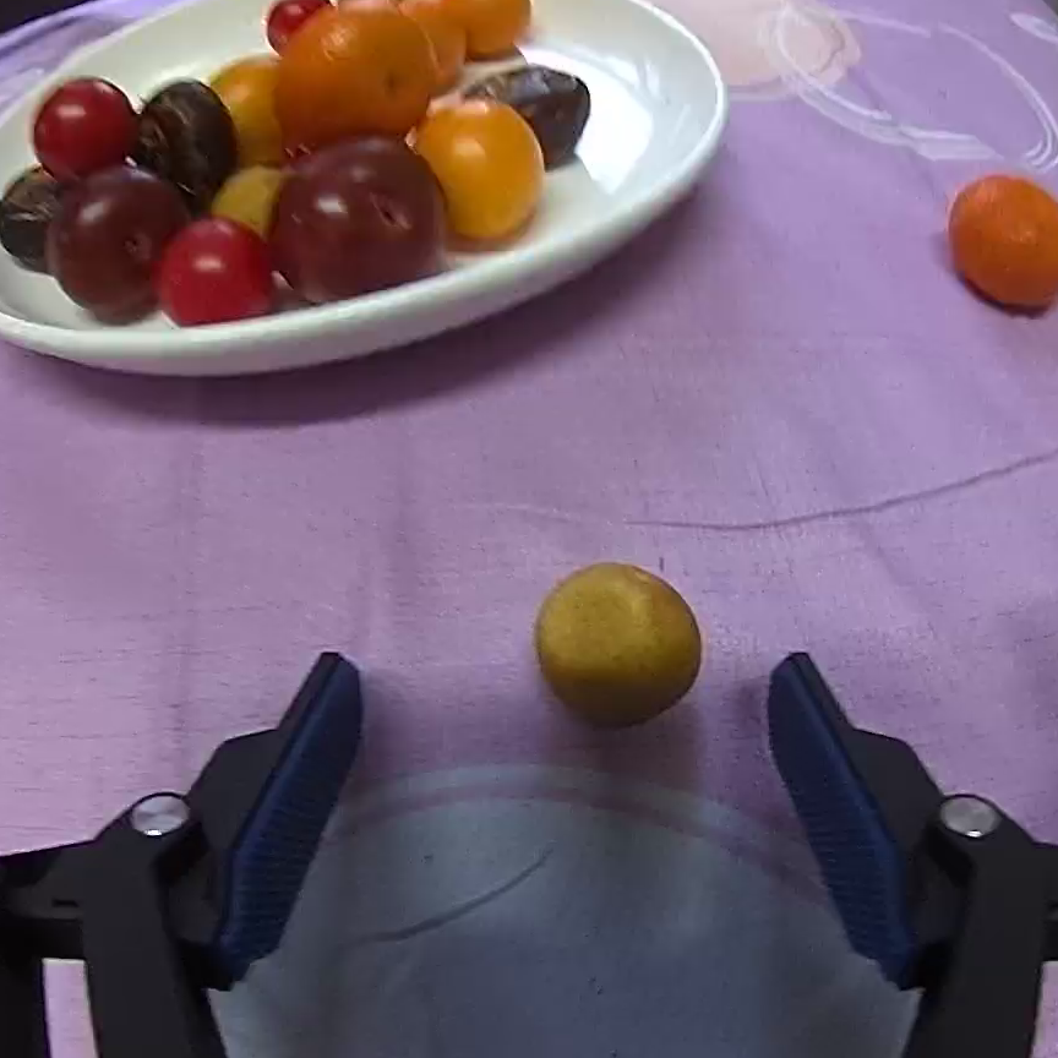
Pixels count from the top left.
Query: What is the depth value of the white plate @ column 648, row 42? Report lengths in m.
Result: About 0.238 metres.
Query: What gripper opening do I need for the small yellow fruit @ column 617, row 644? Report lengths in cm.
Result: About 2.7 centimetres.
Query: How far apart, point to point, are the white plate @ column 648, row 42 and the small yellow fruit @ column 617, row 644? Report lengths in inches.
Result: About 8.7 inches.
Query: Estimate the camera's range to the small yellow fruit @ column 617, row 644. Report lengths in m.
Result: About 0.115 metres.
